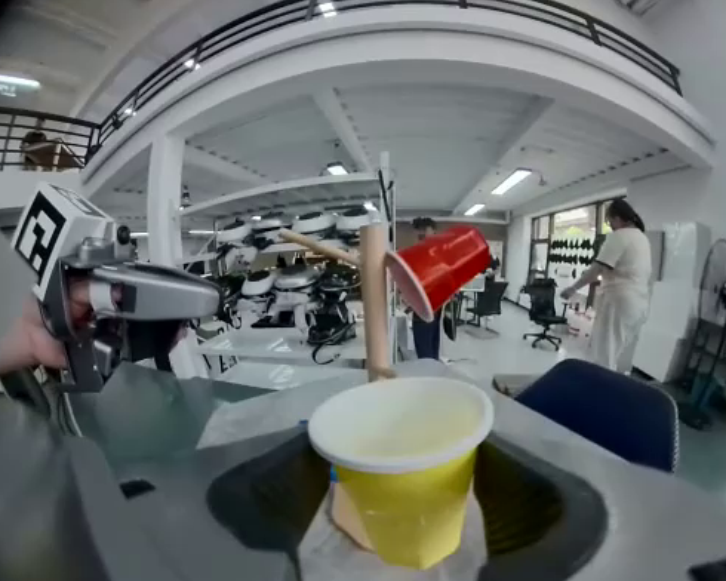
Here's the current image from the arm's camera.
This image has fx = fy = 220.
From where this photo was taken, how far away is pixel (562, 436)? Answer: Depth: 0.25 m.
Which one is closer up, pixel (408, 365) or pixel (257, 137)? Answer: I'd say pixel (408, 365).
Checking: how far is pixel (337, 181) from my camera right now? Answer: Somewhere near 1.43 m.
